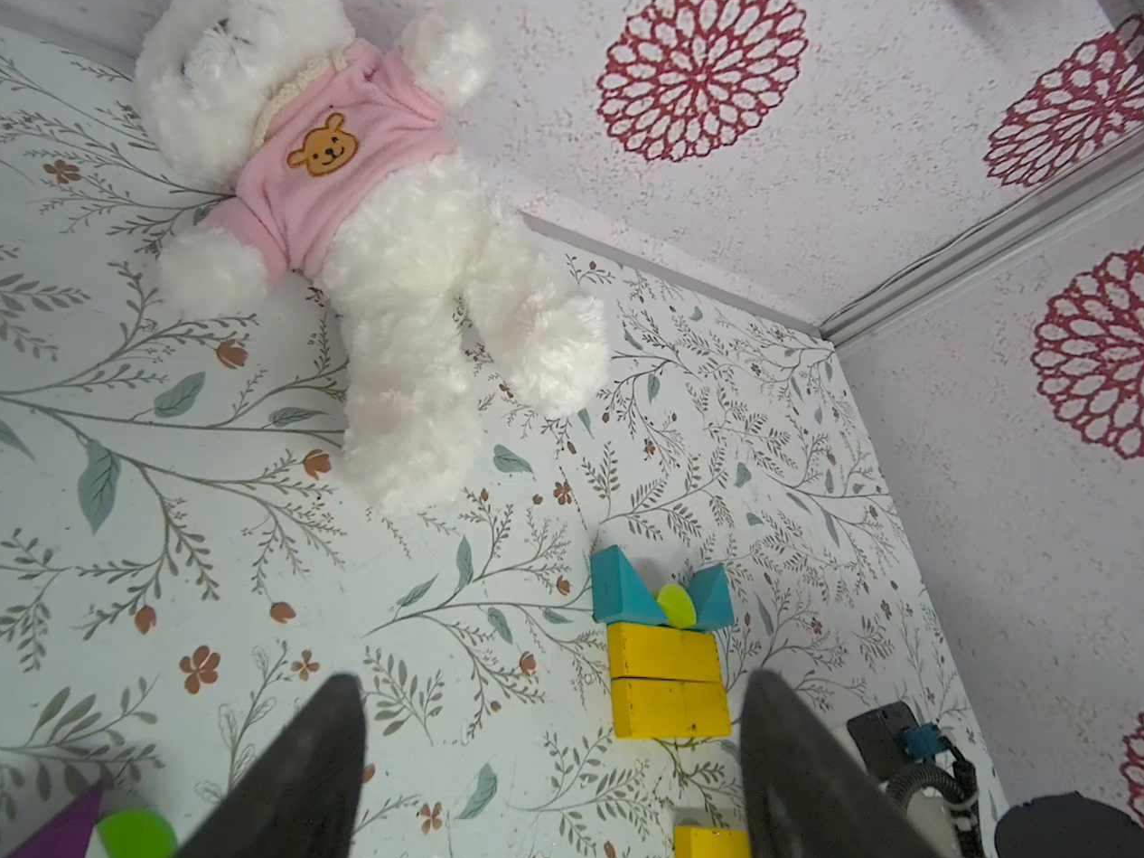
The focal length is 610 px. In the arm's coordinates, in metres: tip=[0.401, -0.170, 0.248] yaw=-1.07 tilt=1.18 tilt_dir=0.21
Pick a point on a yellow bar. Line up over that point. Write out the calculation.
Yellow bar: at (648, 651)
Going straight down, the gripper lands at: (234, 775)
Gap right in the image ≈ 0.226 m
Gap up in the image ≈ 0.067 m
Image right, in the arm's axes = (cos(yaw), sin(yaw)) = (cos(-1.07), sin(-1.07)) = (0.480, -0.877)
Image up, in the arm's axes = (-sin(yaw), cos(yaw)) = (0.877, 0.480)
Move = gap right · image right + gap up · image up = 0.226 · (0.480, -0.877) + 0.067 · (0.877, 0.480) = (0.167, -0.166) m
New position = tip + move = (0.401, -0.170) + (0.167, -0.166) = (0.568, -0.336) m
Length of the move = √(0.167² + (-0.166)²) = 0.235 m
Lined up already (within 0.02 m)? 0.235 ≥ 0.02, so no
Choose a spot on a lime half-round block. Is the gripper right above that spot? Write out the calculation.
Lime half-round block: at (672, 598)
Going straight down, the gripper lands at: (234, 775)
Gap right in the image ≈ 0.244 m
Gap up in the image ≈ 0.099 m
Image right, in the arm's axes = (cos(yaw), sin(yaw)) = (cos(-1.07), sin(-1.07)) = (0.480, -0.877)
Image up, in the arm's axes = (-sin(yaw), cos(yaw)) = (0.877, 0.480)
Move = gap right · image right + gap up · image up = 0.244 · (0.480, -0.877) + 0.099 · (0.877, 0.480) = (0.204, -0.166) m
New position = tip + move = (0.401, -0.170) + (0.204, -0.166) = (0.605, -0.336) m
Length of the move = √(0.204² + (-0.166)²) = 0.263 m
Lined up (within 0.02 m)? 0.263 ≥ 0.02, so no
